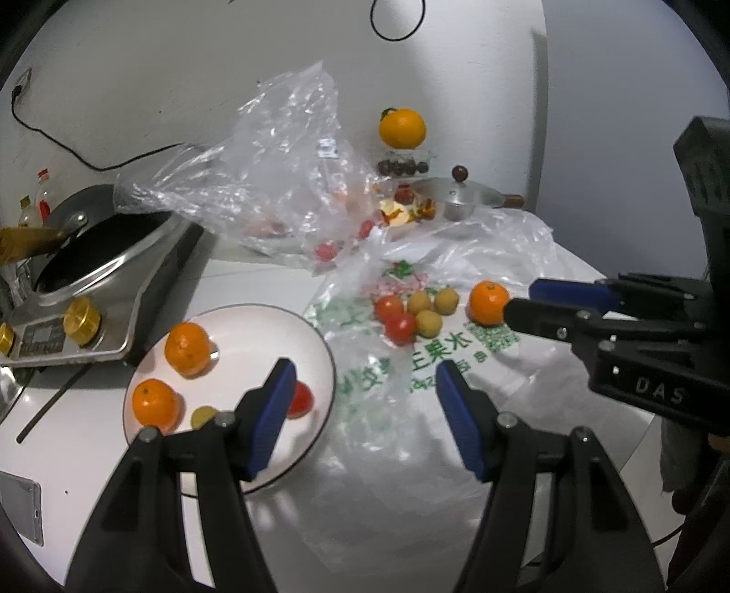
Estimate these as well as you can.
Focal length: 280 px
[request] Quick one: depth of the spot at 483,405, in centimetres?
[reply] Approximately 8.3 centimetres
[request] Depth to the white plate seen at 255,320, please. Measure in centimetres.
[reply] Approximately 24.1 centimetres
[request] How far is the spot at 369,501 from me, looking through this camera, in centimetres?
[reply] Approximately 13.5 centimetres
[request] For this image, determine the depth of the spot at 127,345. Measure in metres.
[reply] Approximately 0.158 metres
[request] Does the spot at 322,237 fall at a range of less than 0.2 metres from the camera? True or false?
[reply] False
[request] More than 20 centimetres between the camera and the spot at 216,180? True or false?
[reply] True
